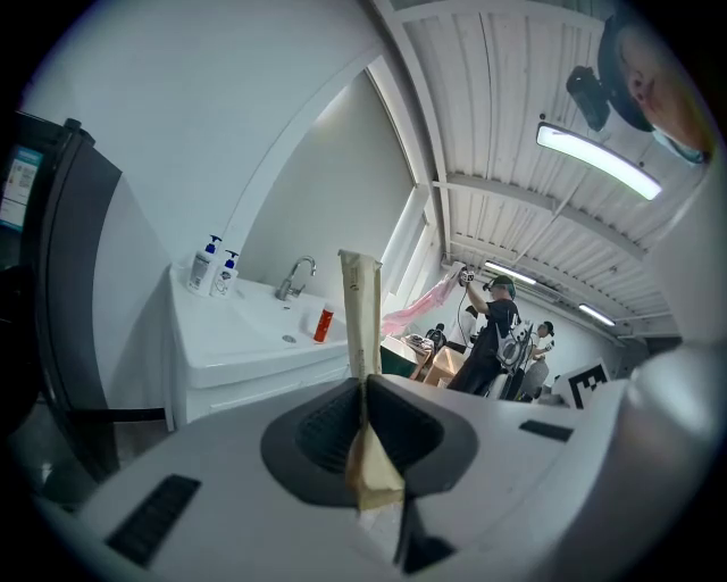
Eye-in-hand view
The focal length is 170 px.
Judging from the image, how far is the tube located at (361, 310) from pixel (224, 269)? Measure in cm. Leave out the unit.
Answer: 60.0
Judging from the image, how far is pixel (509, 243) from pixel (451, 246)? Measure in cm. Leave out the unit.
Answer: 122.7
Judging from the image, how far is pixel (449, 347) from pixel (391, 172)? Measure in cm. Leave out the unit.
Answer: 285.7
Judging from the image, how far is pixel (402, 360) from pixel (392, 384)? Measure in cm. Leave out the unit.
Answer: 130.2
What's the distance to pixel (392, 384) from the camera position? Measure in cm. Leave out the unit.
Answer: 9.0
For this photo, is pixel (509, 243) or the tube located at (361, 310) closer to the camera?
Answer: tube located at (361, 310)
